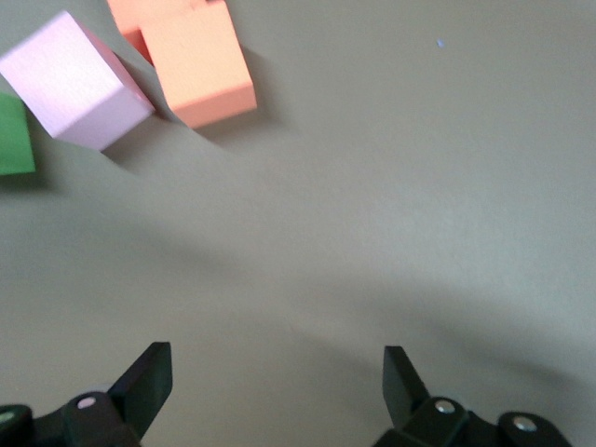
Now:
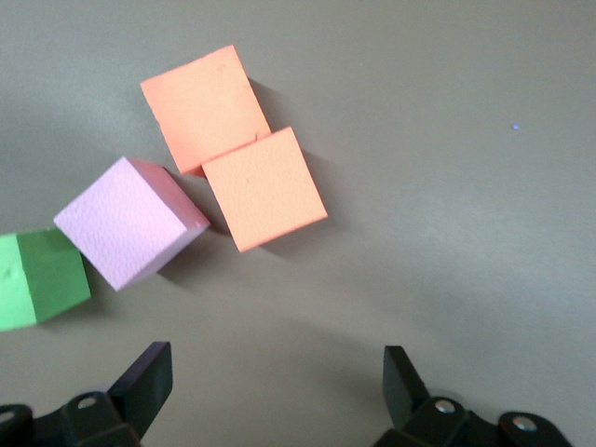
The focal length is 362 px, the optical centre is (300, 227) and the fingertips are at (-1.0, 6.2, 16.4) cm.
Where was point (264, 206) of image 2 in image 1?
[195, 70]
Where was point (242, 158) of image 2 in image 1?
[178, 24]
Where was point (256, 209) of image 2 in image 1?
[188, 72]
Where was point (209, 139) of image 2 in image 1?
[149, 3]
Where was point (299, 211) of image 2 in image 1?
[227, 77]
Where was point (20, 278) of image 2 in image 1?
out of view
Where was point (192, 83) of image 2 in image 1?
out of view
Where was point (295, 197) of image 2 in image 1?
[224, 65]
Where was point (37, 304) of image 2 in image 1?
out of view
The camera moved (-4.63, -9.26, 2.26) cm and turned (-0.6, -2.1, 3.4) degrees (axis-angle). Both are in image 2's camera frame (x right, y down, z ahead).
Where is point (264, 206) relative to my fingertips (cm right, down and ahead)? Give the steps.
In image 1: (195, 70)
Lens distortion: small
Without the rotation = (195, 70) rotated by (0.6, 2.1, -3.4) degrees = (200, 73)
Disparity in y = 73 − 206 = -133 px
Pixels from centre = 73 − 227 = -154 px
Depth = (focal length × move down − pixels from centre × move ahead) ÷ disparity = (362 × (-9.26) − (-154) × 2.26) ÷ (-133) = (-3352.12 − (-348.04)) ÷ (-133) = -3004.08 ÷ (-133) = 22.6 cm
Right of the camera = (x − centre x) × depth ÷ focal length = (264 − 300) × 22.6 ÷ 362 = -2.2 cm
Down from the camera = (y − centre y) × depth ÷ focal length = (206 − 227) × 22.6 ÷ 362 = -1.3 cm
Offset = (right, down, depth) − fingertips = (-2.2, -1.3, 22.6) − (-1.0, 6.2, 16.4) = (-1.2, -7.5, 6.2) cm
Would the fingertips close on that exact spot? no
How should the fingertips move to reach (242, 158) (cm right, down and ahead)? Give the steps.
In image 1: (178, 24)
Lens distortion: small
Without the rotation = (178, 24) rotated by (0.6, 2.1, -3.4) degrees = (180, 29)
Disparity in y = 29 − 158 = -129 px
Pixels from centre = 29 − 227 = -198 px
Depth = (focal length × move down − pixels from centre × move ahead) ÷ disparity = (362 × (-9.26) − (-198) × 2.26) ÷ (-129) = (-3352.12 − (-447.48)) ÷ (-129) = -2904.64 ÷ (-129) = 22.5 cm
Right of the camera = (x − centre x) × depth ÷ focal length = (242 − 300) × 22.5 ÷ 362 = -3.6 cm
Down from the camera = (y − centre y) × depth ÷ focal length = (158 − 227) × 22.5 ÷ 362 = -4.3 cm
Offset = (right, down, depth) − fingertips = (-3.6, -4.3, 22.5) − (-1.0, 6.2, 16.4) = (-2.6, -10.5, 6.1) cm
Would the fingertips close on that exact spot? no
